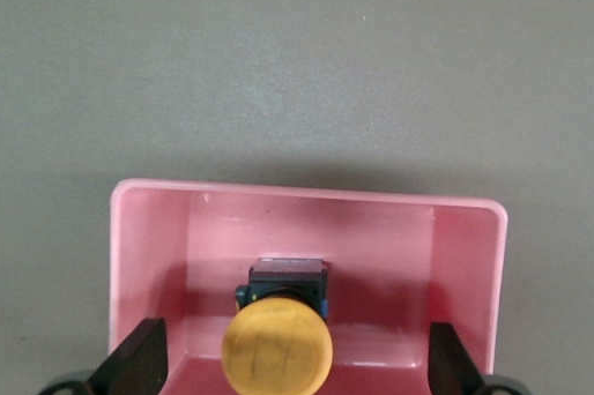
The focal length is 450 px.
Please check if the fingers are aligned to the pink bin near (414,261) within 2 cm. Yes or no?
no
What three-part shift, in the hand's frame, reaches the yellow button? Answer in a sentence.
In the end effector's own frame, reaching the yellow button takes a move of 0.8 cm left, 0.0 cm down and 1.1 cm back.
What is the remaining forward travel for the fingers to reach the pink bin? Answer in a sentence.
The forward distance from the fingertips along the approach axis to the pink bin is 7.1 cm.
